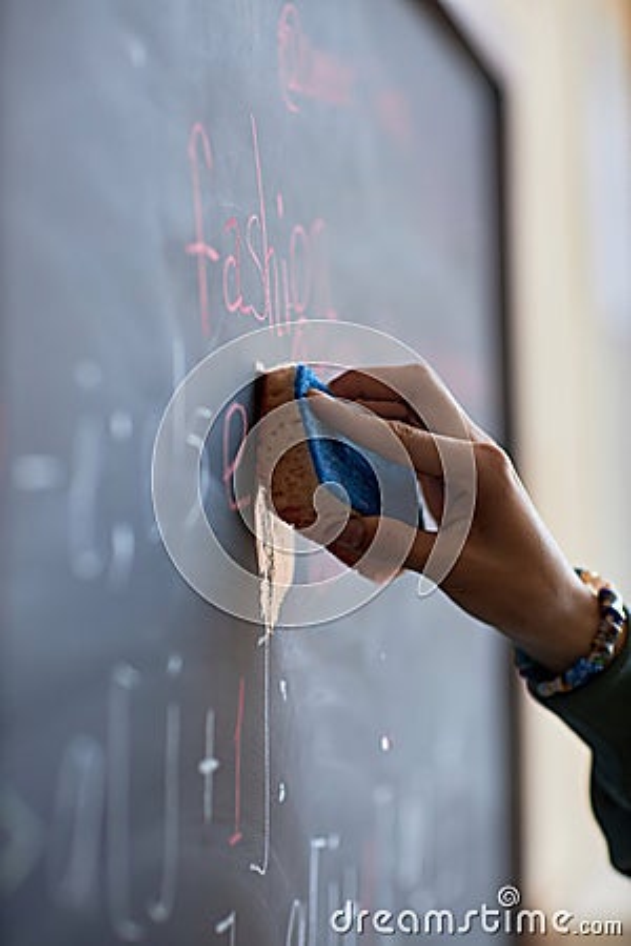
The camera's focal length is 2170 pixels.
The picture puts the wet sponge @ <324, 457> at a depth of 34.3 in.
